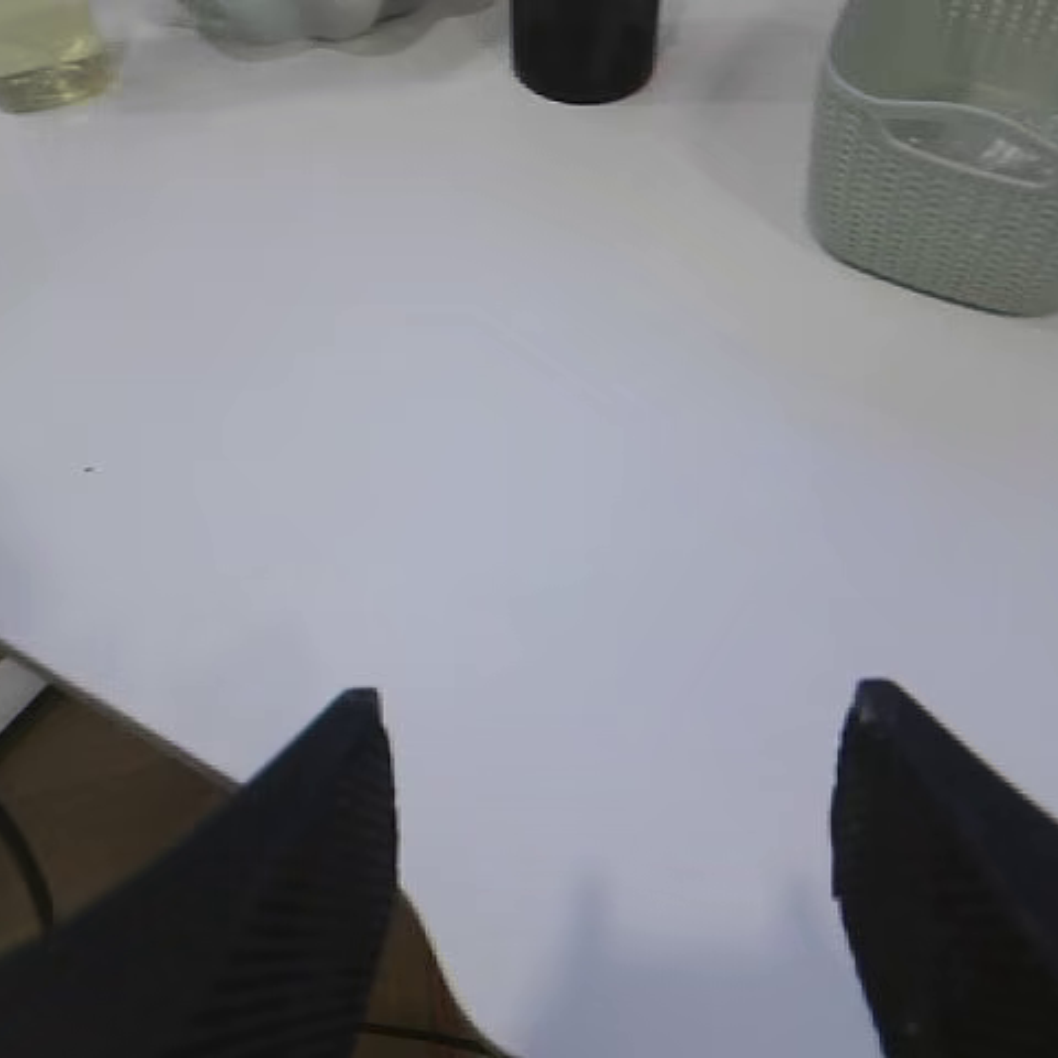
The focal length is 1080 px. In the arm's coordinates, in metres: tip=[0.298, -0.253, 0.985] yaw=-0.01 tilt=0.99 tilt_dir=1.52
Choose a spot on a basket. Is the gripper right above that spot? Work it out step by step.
Basket: pixel (1012, 210)
Where the gripper would land: (548, 998)
Offset right in the picture ≈ 0.179 m
Offset up in the picture ≈ 0.283 m
Picture right, in the arm's axes = (cos(yaw), sin(yaw)) = (cos(-0.01), sin(-0.01)) = (1.000, -0.010)
Picture up, in the arm's axes = (-sin(yaw), cos(yaw)) = (0.010, 1.000)
Move = offset right × picture right + offset up × picture up = 0.179 × (1.000, -0.010) + 0.283 × (0.010, 1.000) = (0.182, 0.281) m
New position = tip + move = (0.298, -0.253) + (0.182, 0.281) = (0.480, 0.028) m
Distance to move = √(0.182² + 0.281²) = 0.335 m
Lined up (within 0.02 m)? 0.335 ≥ 0.02, so no
